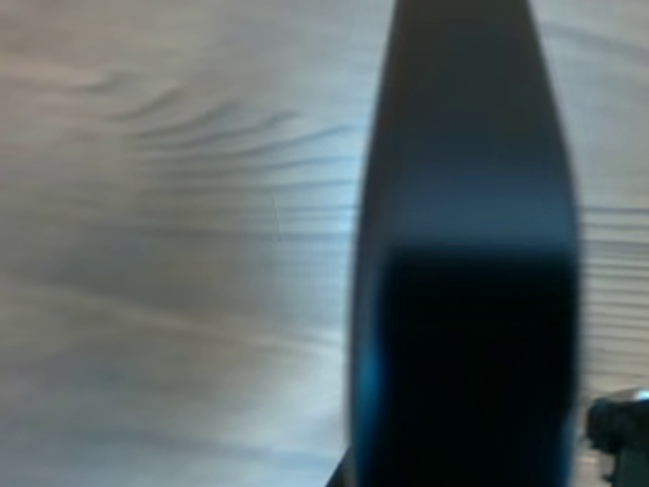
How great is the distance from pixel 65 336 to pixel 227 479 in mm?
121

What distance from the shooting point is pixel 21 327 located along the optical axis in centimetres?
39.1

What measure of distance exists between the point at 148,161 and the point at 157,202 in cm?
2.4

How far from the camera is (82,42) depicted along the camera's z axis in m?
0.384

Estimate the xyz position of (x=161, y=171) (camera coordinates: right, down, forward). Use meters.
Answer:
(-0.089, -0.040, 0.390)

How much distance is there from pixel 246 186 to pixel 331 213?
0.051m

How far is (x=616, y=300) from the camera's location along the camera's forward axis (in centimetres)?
40.9

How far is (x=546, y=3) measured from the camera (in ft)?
1.301

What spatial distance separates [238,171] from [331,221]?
60 mm

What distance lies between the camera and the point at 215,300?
396 mm

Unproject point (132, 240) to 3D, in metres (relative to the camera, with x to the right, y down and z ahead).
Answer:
(-0.105, -0.002, 0.391)

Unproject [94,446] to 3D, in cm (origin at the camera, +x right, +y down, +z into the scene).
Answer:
(-12.6, 11.2, 39.7)

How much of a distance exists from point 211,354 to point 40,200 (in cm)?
12.5

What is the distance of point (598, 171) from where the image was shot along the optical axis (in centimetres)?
40.4

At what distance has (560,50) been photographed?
39.9cm

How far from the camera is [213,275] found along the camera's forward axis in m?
0.395

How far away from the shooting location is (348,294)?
1.314 ft

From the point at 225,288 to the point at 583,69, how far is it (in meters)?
0.253
